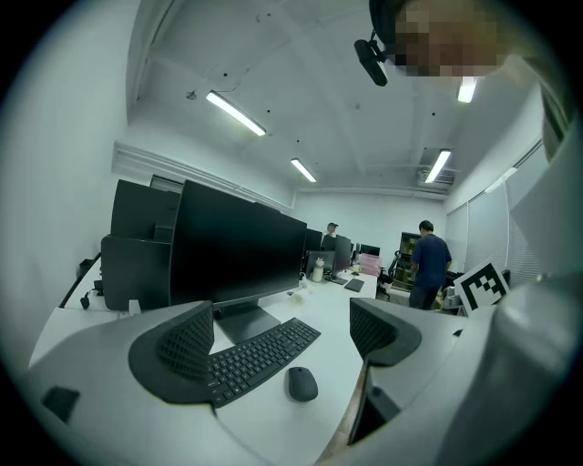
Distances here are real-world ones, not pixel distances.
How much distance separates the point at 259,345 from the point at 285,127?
345.9 cm

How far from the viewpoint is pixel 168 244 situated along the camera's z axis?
34.8 cm

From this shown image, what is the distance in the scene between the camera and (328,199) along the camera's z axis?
452.3 cm

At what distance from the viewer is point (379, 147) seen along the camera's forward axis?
8.419ft

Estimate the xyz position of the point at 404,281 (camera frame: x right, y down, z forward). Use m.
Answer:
(3.358, 1.402, 3.246)

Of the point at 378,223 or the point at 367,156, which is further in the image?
the point at 378,223

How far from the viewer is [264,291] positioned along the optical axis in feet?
1.565

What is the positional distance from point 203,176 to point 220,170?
19.65 inches

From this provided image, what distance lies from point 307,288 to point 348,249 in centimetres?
75.1

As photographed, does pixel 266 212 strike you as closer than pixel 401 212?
Yes

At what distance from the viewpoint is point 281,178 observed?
4518mm

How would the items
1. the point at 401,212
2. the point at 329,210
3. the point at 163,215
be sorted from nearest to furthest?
1. the point at 163,215
2. the point at 401,212
3. the point at 329,210

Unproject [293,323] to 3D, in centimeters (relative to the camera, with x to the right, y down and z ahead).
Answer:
(1.6, 35.2, 48.5)

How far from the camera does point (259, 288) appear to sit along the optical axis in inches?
17.90

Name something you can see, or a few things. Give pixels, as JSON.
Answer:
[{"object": "mouse", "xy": [301, 384]}]

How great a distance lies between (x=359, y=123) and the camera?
6.800 feet

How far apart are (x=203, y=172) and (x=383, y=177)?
4764mm

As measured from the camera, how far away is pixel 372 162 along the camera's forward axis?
124.06 inches
